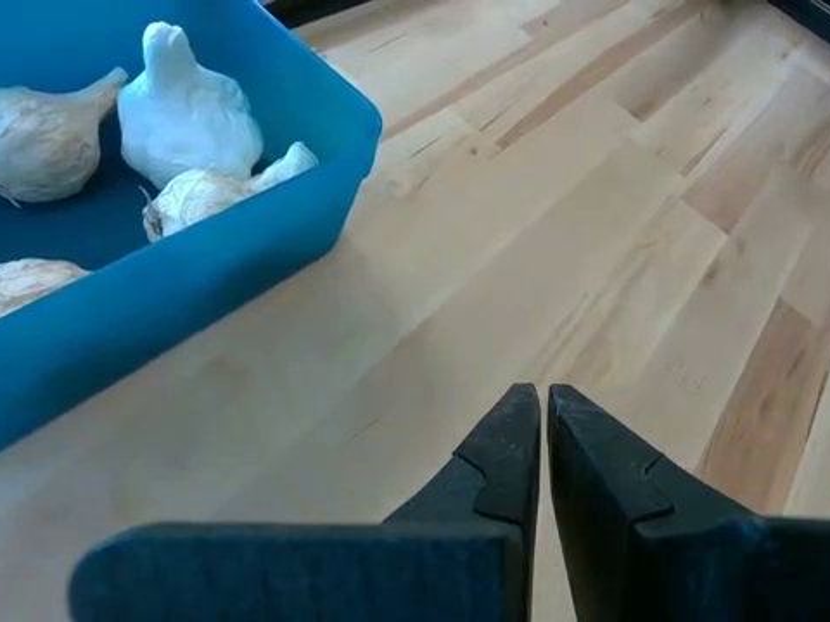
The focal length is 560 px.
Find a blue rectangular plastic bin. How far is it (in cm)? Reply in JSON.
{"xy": [52, 353], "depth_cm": 15.7}
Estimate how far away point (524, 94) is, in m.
0.36
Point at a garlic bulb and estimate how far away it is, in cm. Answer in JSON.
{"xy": [18, 132], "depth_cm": 19.1}
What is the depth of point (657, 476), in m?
0.07
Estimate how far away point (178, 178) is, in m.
0.20
